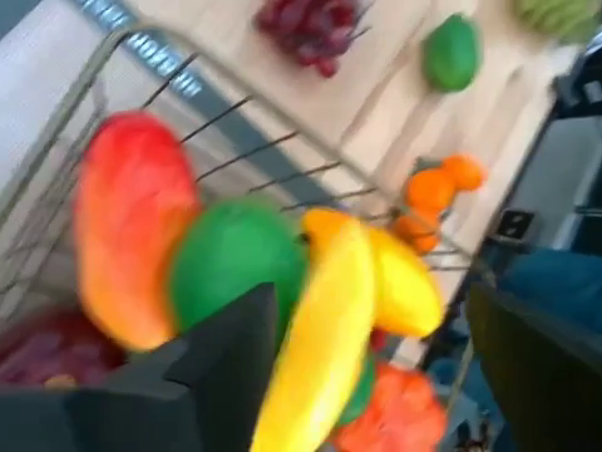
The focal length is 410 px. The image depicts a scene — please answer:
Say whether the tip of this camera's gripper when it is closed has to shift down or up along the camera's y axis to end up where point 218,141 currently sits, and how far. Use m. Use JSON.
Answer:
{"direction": "up", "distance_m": 0.082}

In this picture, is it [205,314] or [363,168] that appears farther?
[363,168]

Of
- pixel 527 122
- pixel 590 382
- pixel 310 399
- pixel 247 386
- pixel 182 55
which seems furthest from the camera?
pixel 527 122

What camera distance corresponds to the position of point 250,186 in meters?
0.32

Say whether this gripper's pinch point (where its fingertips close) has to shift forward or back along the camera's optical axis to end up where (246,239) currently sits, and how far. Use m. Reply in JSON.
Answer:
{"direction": "forward", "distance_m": 0.066}

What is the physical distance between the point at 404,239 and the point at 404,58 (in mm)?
173

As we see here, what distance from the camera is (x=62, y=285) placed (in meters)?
0.27

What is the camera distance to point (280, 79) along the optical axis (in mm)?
321

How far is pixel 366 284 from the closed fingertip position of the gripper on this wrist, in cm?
8.1

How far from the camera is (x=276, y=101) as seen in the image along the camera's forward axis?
12.68 inches

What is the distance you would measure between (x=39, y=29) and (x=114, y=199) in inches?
5.04

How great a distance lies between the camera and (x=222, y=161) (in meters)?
0.30

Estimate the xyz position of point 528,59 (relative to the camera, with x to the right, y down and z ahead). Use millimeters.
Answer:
(284, -208, 485)

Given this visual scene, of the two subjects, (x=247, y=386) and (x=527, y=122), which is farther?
(x=527, y=122)

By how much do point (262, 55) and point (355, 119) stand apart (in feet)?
0.32

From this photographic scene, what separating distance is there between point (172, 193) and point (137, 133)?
3.5cm

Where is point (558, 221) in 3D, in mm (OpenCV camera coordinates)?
(1421, -25, 2123)

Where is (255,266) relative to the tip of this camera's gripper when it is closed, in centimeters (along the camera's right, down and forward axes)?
(-3.8, -0.3, 6.4)

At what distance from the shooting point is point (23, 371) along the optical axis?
189mm

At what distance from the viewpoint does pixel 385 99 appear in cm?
37.7

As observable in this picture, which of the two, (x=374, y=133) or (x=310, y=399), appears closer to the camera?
(x=310, y=399)

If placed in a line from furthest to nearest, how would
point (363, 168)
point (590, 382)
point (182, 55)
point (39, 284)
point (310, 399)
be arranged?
point (363, 168) → point (182, 55) → point (39, 284) → point (310, 399) → point (590, 382)

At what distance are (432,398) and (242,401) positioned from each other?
0.22 metres

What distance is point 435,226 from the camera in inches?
14.49

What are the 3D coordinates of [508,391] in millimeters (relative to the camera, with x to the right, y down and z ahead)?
(43, 34, 80)

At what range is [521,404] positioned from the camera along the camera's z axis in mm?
76

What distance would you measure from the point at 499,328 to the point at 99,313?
18.0 cm
